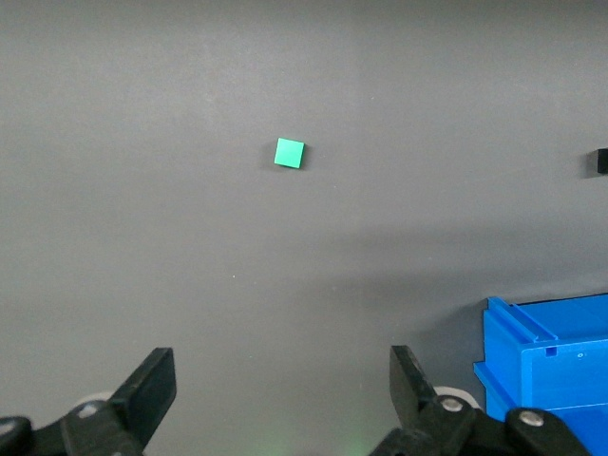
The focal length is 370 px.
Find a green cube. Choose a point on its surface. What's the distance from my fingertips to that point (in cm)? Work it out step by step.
Where the fingertips would meet: at (283, 371), depth ≈ 16.4 cm
Green cube: at (290, 151), depth ≈ 51.7 cm
Ahead = object depth − fingertip depth = 51.7 − 16.4 = 35.3 cm
Right of the fingertips ≈ -1.3 cm
Down from the fingertips ≈ -17.5 cm
Total distance = √(ahead² + right² + down²) = √(35.3² + (-1.3)² + (-17.5)²) = 39.4 cm
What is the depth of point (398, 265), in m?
0.575
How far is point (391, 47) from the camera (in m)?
0.504
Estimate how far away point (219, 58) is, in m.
0.511
